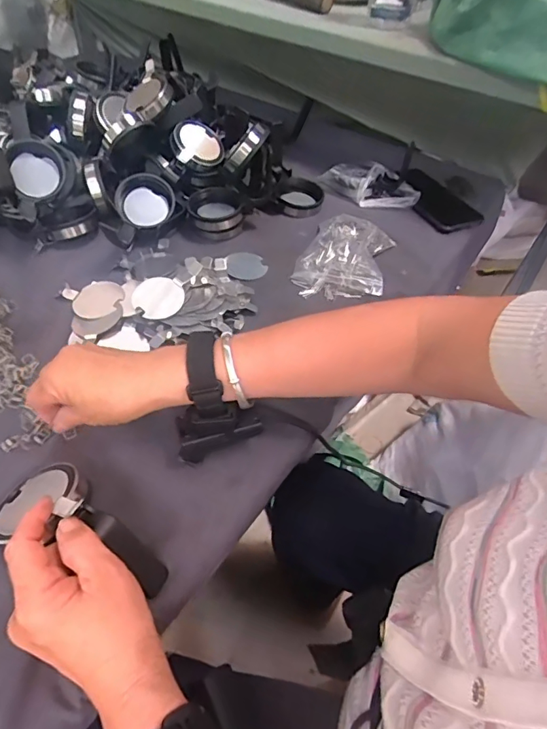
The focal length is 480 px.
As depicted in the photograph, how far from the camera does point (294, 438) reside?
434 mm

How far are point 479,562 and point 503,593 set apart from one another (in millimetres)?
30

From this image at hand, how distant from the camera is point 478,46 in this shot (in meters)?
0.572

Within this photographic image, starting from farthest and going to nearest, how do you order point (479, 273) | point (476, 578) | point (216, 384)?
1. point (479, 273)
2. point (216, 384)
3. point (476, 578)

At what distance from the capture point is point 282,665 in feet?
2.384

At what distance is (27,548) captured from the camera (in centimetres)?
29.0

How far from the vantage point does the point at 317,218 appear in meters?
0.668

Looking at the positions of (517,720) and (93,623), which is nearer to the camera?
(517,720)

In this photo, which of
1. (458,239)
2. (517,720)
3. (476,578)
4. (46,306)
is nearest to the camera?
(517,720)

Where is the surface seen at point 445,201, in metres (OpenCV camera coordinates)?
(0.251, -0.237, 0.694)

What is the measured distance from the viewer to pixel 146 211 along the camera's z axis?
60.5 cm

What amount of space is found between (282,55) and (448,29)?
263 mm

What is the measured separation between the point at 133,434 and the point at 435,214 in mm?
520

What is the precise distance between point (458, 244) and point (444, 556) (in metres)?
0.497

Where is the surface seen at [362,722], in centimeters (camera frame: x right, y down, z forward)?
(6.3, 25.6, 34.0)

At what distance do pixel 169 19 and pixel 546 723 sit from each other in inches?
39.93

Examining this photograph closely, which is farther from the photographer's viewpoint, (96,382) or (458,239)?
(458,239)

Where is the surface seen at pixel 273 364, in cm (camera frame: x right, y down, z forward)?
(0.0, 0.0, 36.1)

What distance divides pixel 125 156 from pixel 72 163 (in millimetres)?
66

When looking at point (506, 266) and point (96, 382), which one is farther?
point (506, 266)

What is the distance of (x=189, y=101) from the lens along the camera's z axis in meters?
0.605

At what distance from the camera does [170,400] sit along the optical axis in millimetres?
368

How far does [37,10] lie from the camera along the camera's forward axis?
1026mm
